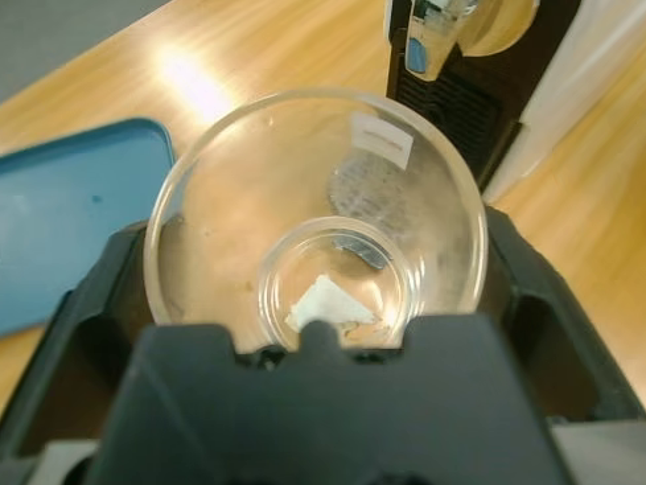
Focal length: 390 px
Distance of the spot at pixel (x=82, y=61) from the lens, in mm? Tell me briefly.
Relative to the camera, the spot at pixel (x=82, y=61) sits at a depth of 411 millimeters.
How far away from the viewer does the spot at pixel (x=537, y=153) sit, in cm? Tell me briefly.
The distance from the camera to the spot at pixel (x=537, y=153) is 30.2 centimeters.
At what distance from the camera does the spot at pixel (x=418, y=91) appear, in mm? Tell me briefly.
In this image, the depth of the spot at pixel (x=418, y=91) is roughly 250 millimeters.
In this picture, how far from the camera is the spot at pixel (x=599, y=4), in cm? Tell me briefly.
The camera sees the spot at pixel (x=599, y=4) at a depth of 15.2 centimeters.
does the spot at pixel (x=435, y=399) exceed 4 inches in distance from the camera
no
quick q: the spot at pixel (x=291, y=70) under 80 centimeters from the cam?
yes
